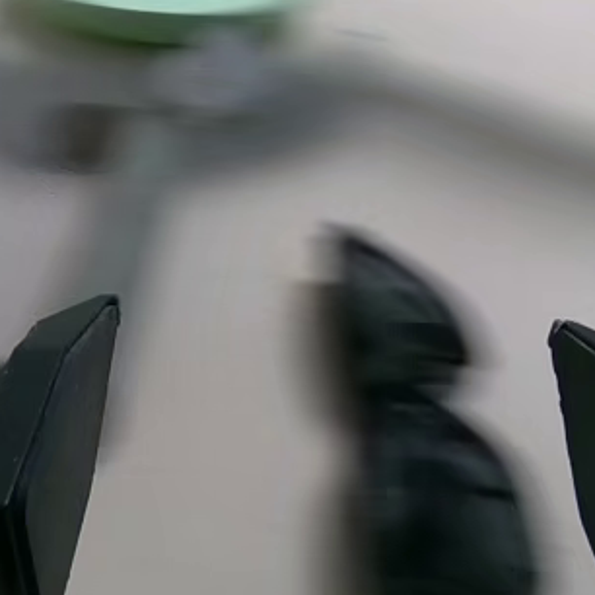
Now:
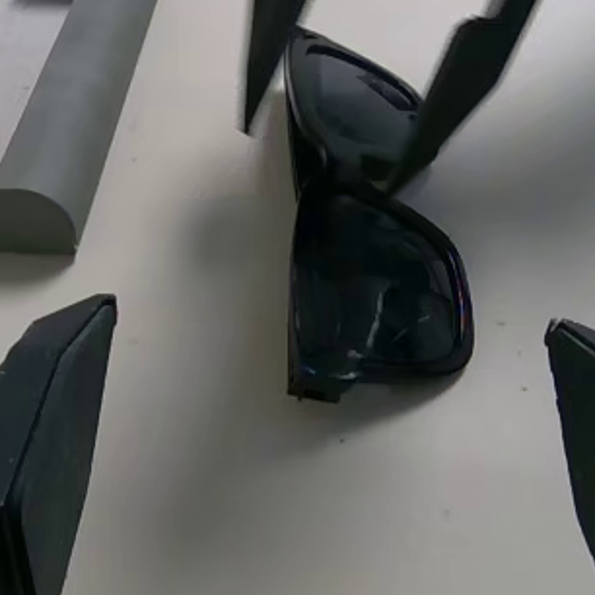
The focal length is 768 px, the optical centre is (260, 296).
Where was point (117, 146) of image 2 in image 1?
[145, 326]
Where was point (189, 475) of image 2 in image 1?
out of view
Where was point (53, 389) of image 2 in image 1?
on the gripper
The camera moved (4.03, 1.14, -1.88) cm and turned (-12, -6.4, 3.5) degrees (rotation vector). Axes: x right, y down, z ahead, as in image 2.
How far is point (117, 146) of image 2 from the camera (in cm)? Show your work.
Match in image 1: (145, 326)
Lens distortion: small
With the camera's turn undone = (145, 326) rotated by (12, 6.4, -3.5) degrees = (228, 169)
Disparity in x = 228 − 117 = 111 px
Pixels from centre = 228 − 260 = -32 px
Depth = (focal length × move right − pixels from centre × move ahead) / disparity = (768 × 4.03 − (-32) × (-1.88)) / 111 = (3095.04 − 60.16) / 111 = 3034.88 / 111 = 27.3 cm
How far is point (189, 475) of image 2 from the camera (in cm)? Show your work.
Match in image 1: out of view, so can't triangulate
Depth by eye ≈ 19.4 cm
